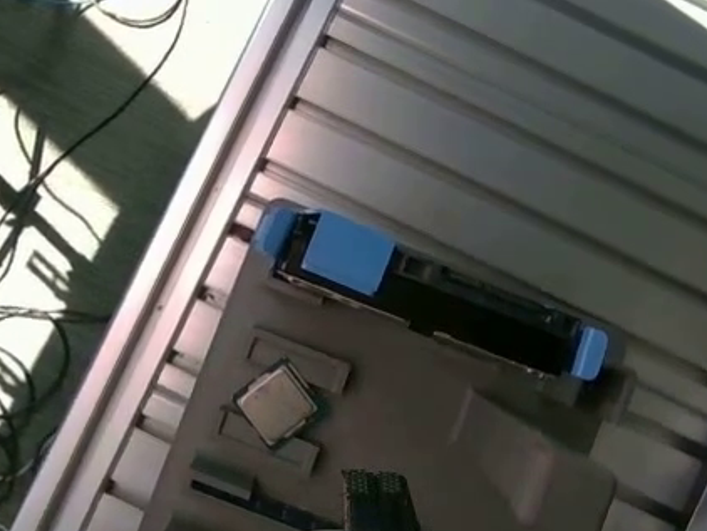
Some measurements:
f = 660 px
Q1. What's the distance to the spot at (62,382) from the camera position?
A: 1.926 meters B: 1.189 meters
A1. B

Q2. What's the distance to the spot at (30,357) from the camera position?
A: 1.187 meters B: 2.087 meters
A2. A

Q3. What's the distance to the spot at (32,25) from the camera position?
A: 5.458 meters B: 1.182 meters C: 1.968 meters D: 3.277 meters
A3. B

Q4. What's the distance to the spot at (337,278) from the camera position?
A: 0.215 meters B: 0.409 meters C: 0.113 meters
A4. A

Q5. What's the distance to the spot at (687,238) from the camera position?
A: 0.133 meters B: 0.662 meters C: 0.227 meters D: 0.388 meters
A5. D

